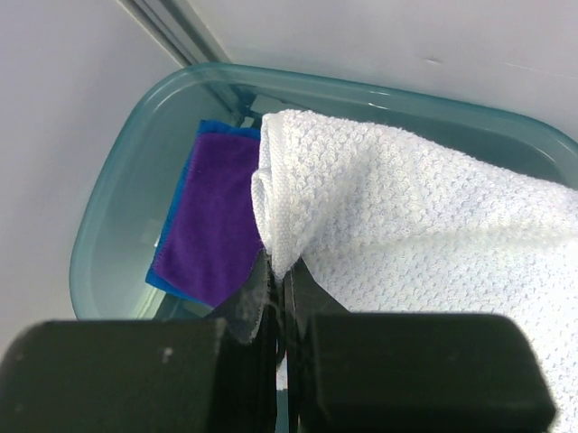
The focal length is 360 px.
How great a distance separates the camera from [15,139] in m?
0.241

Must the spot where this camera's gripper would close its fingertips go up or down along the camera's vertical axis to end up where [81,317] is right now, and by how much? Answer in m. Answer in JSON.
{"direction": "down", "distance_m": 0.063}

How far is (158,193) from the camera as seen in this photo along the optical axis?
344 millimetres

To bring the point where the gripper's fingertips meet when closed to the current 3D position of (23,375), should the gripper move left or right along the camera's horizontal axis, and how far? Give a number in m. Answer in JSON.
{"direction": "left", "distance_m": 0.020}

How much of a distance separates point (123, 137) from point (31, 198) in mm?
87

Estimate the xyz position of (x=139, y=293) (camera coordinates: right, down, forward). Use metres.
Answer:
(-0.147, 0.074, 0.345)

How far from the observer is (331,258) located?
6.20 inches

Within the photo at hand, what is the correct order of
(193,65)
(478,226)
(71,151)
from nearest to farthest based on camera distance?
(478,226) < (71,151) < (193,65)

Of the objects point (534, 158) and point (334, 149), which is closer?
point (334, 149)

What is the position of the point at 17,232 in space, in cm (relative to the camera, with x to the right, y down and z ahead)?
(-20.8, 1.1, 26.8)

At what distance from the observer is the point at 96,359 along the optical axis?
3.2 centimetres

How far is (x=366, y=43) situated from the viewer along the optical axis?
21.8 centimetres

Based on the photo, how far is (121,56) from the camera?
0.926ft

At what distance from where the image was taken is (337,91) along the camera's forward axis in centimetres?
26.3

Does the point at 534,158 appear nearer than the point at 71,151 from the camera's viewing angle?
Yes

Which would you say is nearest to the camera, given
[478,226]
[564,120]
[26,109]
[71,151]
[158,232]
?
[478,226]

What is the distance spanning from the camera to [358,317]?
3.5cm

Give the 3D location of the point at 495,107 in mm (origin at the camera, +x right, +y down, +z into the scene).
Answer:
(127, -68, 217)

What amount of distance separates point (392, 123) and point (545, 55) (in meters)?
0.108

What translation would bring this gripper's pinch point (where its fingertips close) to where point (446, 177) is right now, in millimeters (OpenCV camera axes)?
(74, -37, 11)

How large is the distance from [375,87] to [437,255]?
138mm

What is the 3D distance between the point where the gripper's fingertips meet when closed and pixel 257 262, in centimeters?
2.0

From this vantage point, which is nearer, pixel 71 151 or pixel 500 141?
pixel 500 141

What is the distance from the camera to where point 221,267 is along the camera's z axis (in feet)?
0.982

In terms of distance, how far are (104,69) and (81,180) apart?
9.4cm

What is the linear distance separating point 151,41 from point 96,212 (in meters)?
0.153

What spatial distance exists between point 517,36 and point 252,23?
0.173 meters
